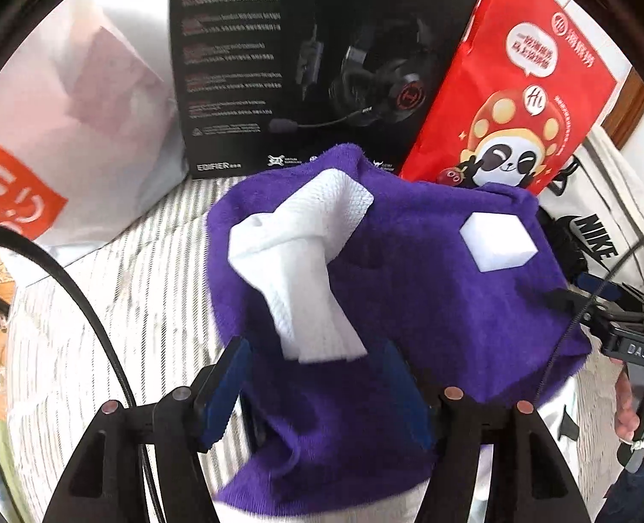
Q: Depth estimate for the purple towel seen at column 428, row 302, please. (in centimetres) Tell me briefly.
A: Close to 19.1 centimeters.
Q: Where in the image can you see the black box?
A: column 287, row 64
Q: So how far is the white paper towel seen at column 304, row 268 from the spot at column 426, row 398, in centimetres? Tell me briefly.
A: Best guess: 8.6 centimeters.
Q: I want to know how far the white sponge block is from the camera. (in centimetres) Answer in a sentence.
A: It's about 20.1 centimeters away.
Q: Taking 7.8 centimeters as the threshold, is the spot at column 171, row 358 beyond it from the camera? Write 1 for yes and 0 for no.
A: 1
